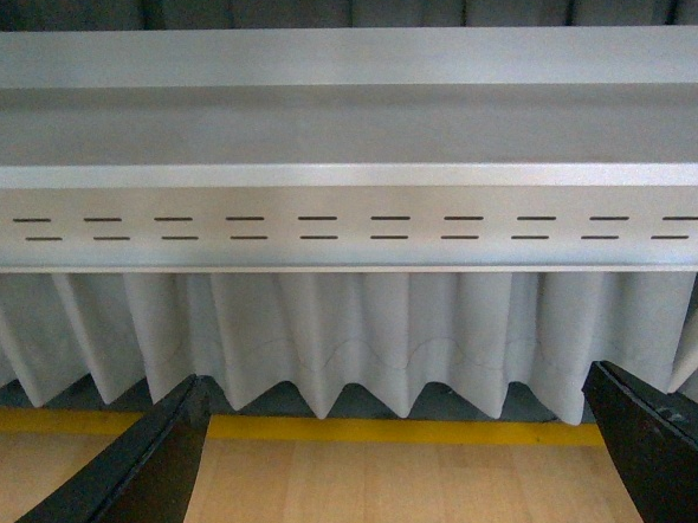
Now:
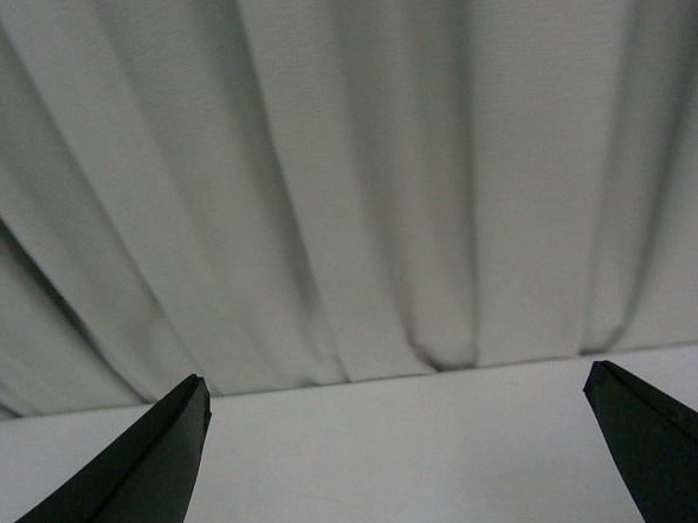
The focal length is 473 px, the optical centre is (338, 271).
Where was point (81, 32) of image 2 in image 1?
out of view
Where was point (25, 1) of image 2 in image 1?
out of view
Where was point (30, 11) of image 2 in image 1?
out of view
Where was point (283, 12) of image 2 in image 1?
out of view
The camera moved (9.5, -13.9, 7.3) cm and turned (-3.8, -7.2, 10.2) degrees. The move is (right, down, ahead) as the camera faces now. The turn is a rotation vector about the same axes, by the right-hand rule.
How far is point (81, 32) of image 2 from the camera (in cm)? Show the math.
Match in image 1: out of view, so can't triangulate
Estimated depth ≈ 26.6 cm
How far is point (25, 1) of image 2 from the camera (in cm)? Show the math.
Match in image 1: out of view, so can't triangulate
Estimated depth ≈ 25.7 cm
